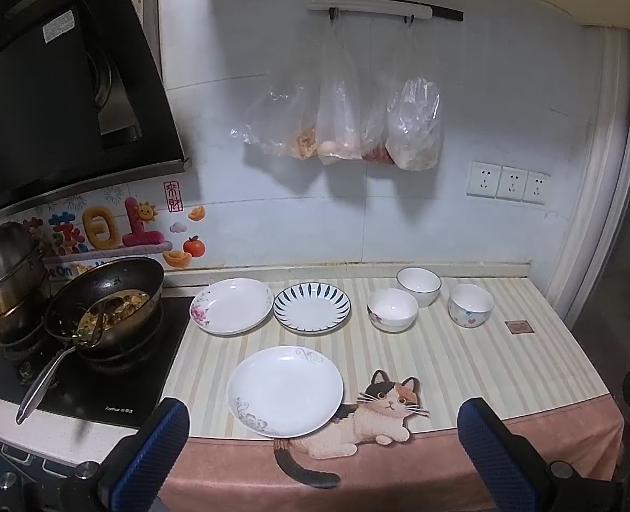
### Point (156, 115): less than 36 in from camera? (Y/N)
Y.

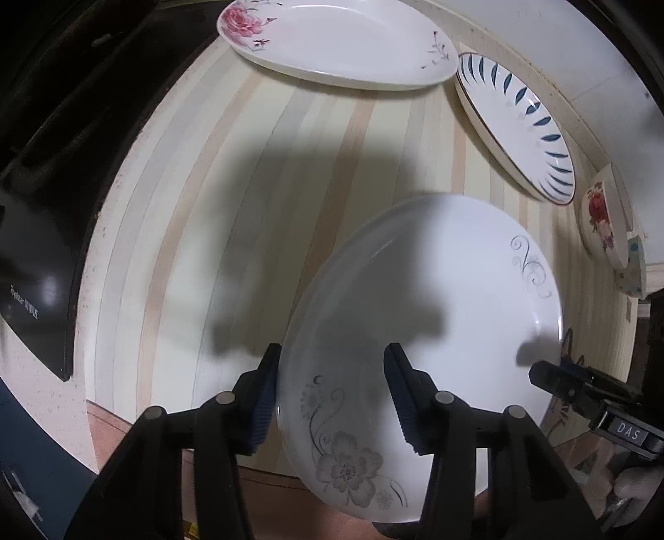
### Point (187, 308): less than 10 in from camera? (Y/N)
Y.

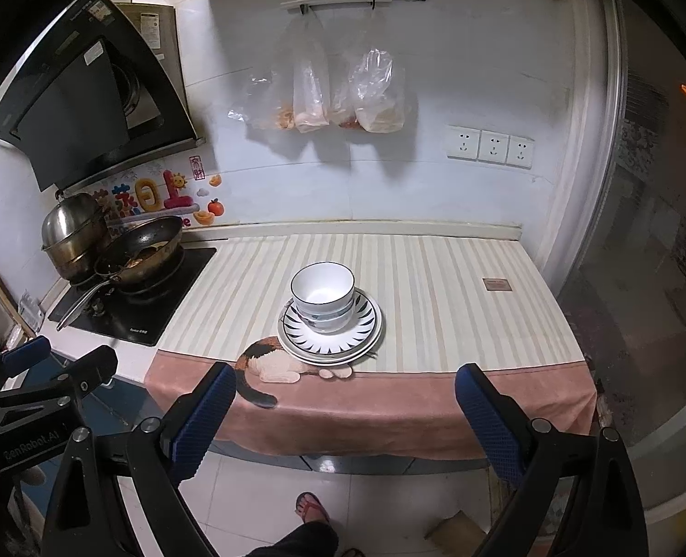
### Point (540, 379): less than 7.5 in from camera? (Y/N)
N.

